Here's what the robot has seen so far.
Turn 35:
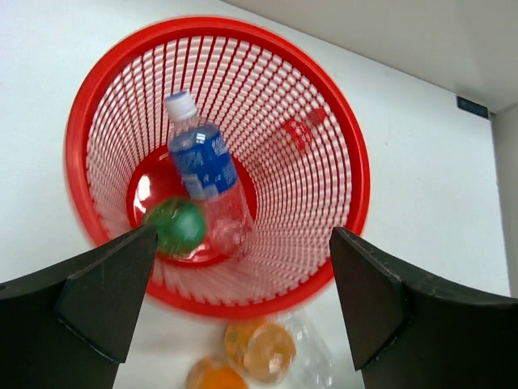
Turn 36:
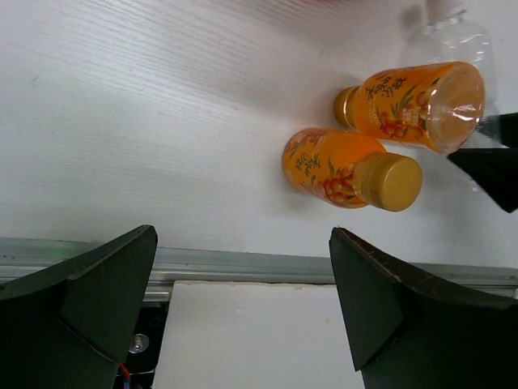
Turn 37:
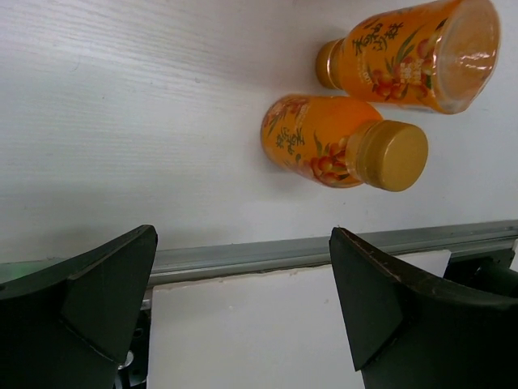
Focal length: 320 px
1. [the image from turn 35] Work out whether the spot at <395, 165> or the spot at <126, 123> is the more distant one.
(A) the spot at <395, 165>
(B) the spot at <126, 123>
(A) the spot at <395, 165>
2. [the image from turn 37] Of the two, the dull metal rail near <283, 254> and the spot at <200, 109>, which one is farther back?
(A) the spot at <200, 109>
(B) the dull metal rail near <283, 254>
(B) the dull metal rail near <283, 254>
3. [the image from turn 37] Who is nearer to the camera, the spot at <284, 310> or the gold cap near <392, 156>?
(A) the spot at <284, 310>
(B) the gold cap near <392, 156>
(B) the gold cap near <392, 156>
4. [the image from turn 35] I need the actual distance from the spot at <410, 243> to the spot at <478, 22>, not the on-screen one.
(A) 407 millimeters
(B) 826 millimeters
(A) 407 millimeters
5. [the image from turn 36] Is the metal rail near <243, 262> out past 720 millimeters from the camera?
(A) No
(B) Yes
(A) No
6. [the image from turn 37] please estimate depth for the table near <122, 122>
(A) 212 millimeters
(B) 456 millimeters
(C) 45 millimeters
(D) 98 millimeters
(A) 212 millimeters
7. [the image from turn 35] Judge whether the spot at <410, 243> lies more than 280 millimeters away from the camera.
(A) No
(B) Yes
(B) Yes
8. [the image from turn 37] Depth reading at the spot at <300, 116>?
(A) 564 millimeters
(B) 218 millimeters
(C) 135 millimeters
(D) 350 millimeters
(B) 218 millimeters
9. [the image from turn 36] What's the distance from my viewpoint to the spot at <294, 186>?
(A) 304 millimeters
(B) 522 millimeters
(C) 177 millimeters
(A) 304 millimeters
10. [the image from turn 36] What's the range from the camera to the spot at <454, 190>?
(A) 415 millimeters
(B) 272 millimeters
(A) 415 millimeters
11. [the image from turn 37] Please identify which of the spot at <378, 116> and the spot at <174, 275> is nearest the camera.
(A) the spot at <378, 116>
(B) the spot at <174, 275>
(A) the spot at <378, 116>
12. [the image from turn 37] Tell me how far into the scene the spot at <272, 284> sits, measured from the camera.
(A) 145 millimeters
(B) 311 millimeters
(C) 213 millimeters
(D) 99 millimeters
(B) 311 millimeters
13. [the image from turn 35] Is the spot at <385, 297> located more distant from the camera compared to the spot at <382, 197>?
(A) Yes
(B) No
(B) No
